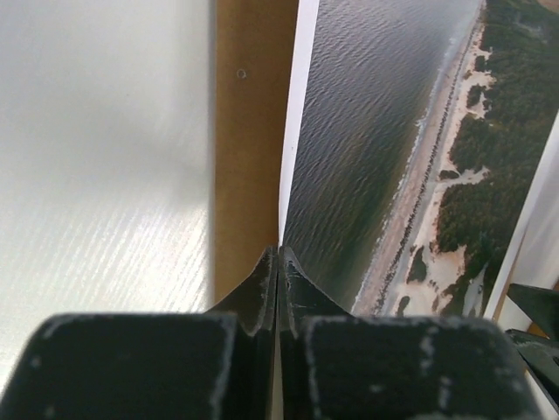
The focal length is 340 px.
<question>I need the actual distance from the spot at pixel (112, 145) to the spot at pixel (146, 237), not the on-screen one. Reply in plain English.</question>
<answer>About 43 mm, straight-line.</answer>
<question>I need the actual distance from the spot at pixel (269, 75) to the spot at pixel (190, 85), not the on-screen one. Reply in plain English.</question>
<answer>About 36 mm, straight-line.</answer>
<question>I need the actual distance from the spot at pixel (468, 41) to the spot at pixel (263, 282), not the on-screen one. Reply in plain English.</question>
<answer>About 200 mm, straight-line.</answer>
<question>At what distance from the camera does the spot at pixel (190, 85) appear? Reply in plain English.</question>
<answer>Roughly 143 mm.</answer>
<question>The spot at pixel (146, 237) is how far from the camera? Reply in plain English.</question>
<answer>I'd estimate 156 mm.</answer>
